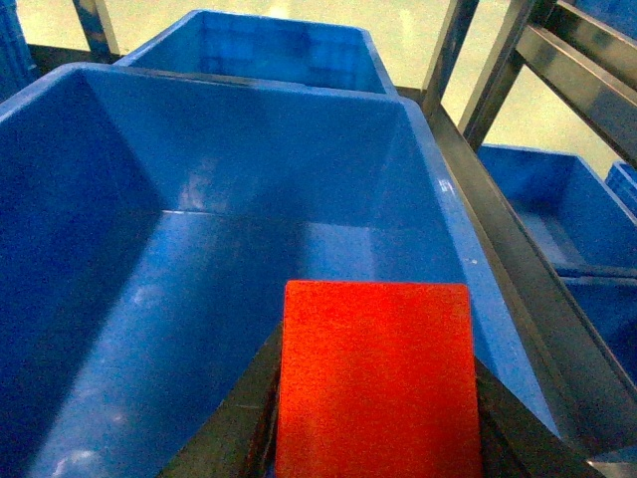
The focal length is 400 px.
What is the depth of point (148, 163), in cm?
45.6
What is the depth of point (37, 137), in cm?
33.3
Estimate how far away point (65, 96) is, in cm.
36.5
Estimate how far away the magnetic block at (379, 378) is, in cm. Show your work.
Real size ≈ 3.6 cm
Edge pixels: (280, 378), (475, 378)
Apparent size = 475 - 280 = 195 px
Distance from the camera = focal length · real size / apparent size = 400 · 3.6 / 195 = 7.4 cm
